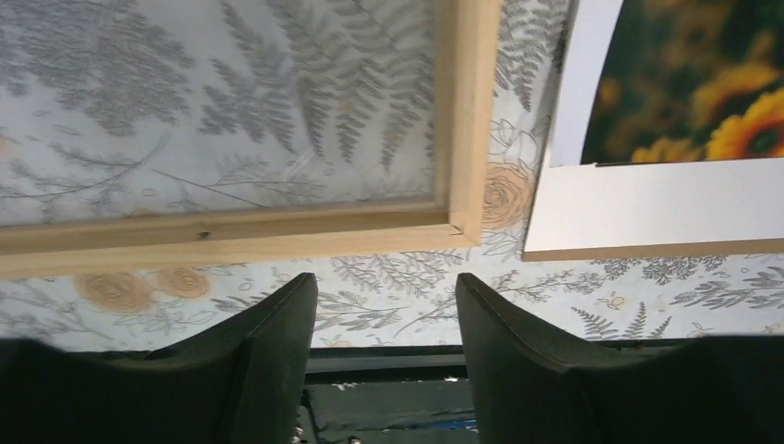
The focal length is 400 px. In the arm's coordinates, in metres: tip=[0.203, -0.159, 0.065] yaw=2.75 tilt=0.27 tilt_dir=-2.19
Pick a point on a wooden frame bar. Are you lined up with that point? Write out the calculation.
Wooden frame bar: at (379, 227)
Going straight down, the gripper lands at: (382, 205)
Gap right in the image ~ -0.002 m
Gap up in the image ~ -0.006 m
Image right, in the arm's axes = (cos(yaw), sin(yaw)) = (cos(2.75), sin(2.75)) = (-0.924, 0.382)
Image up, in the arm's axes = (-sin(yaw), cos(yaw)) = (-0.382, -0.924)
Move = gap right * image right + gap up * image up = -0.002 * (-0.924, 0.382) + (-0.006) * (-0.382, -0.924) = (0.004, 0.005) m
Goal = tip + move = (0.203, -0.159) + (0.004, 0.005) = (0.207, -0.154) m
Distance to move = sqrt(0.004**2 + 0.005**2) = 0.006 m
Lined up (within 0.02 m)? 0.006 < 0.02, so yes
